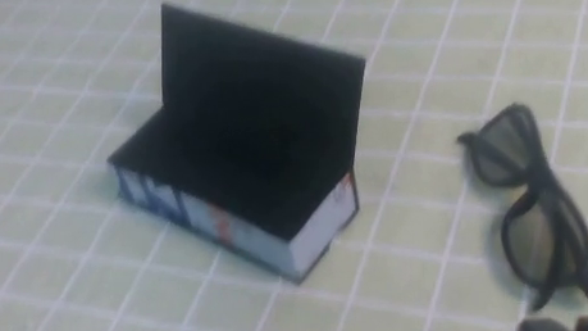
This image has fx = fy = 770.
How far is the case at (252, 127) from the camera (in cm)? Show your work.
Physical size ≈ 13.9 cm
Edge pixels: (213, 242), (284, 37)
Apparent size = √((284 − 213)² + (242 − 37)²) = 217 px
Depth = focal length × physical size ÷ apparent size = 770 × 13.9 ÷ 217 = 49.3 cm
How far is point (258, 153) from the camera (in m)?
0.508
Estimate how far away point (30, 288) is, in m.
0.528
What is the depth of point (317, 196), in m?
0.470
